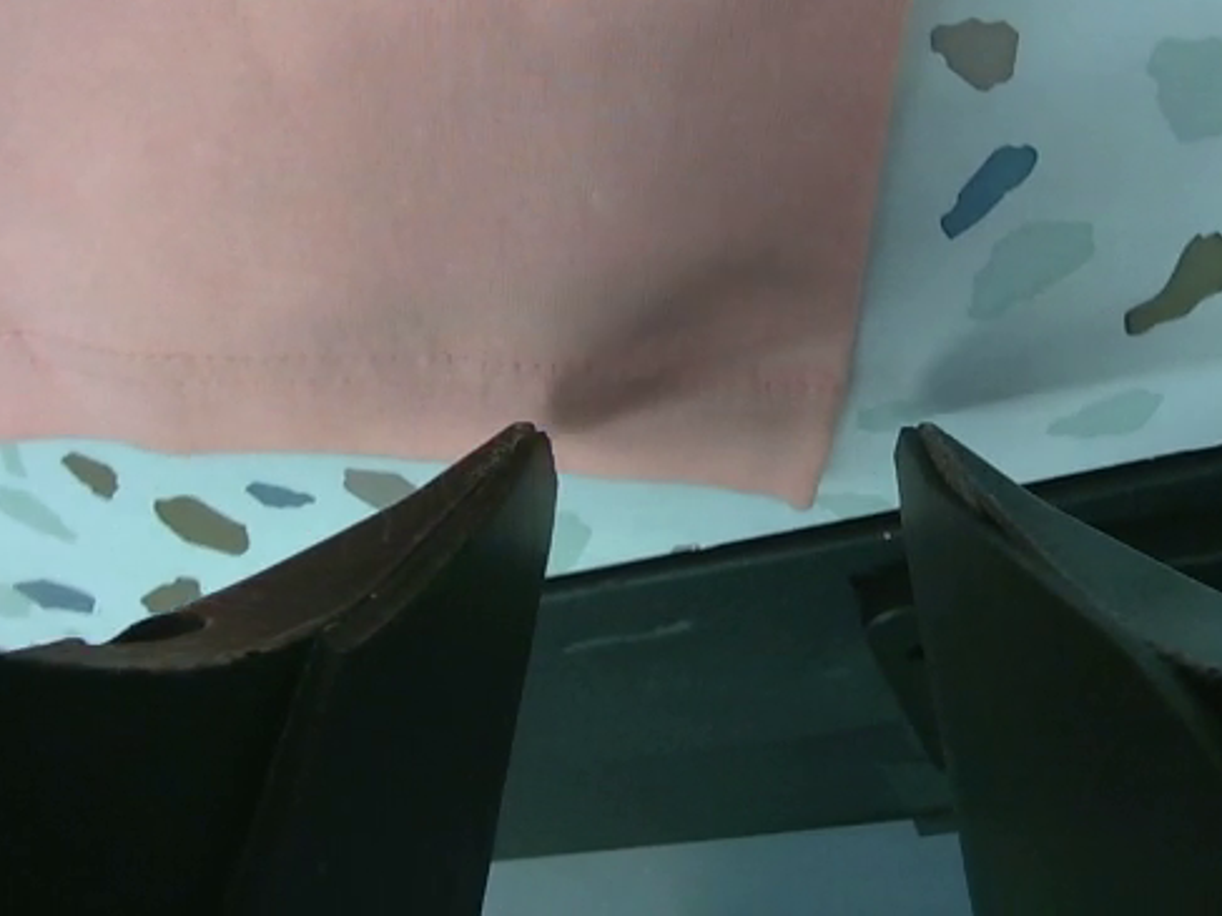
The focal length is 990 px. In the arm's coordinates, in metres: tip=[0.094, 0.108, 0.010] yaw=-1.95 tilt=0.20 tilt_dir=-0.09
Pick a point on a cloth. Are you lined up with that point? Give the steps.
Cloth: at (402, 76)
Spot straight below the gripper: (727, 403)
Offset right in the image ~ -0.040 m
Offset up in the image ~ 0.056 m
Image right, in the arm's axes = (cos(yaw), sin(yaw)) = (cos(-1.95), sin(-1.95)) = (-0.370, -0.929)
Image up, in the arm's axes = (-sin(yaw), cos(yaw)) = (0.929, -0.370)
Move = offset right * image right + offset up * image up = -0.040 * (-0.370, -0.929) + 0.056 * (0.929, -0.370) = (0.067, 0.016) m
New position = tip + move = (0.094, 0.108) + (0.067, 0.016) = (0.161, 0.124) m
Length of the move = sqrt(0.067**2 + 0.016**2) = 0.069 m
Lined up (within 0.02 m)? 0.069 >= 0.02, so no
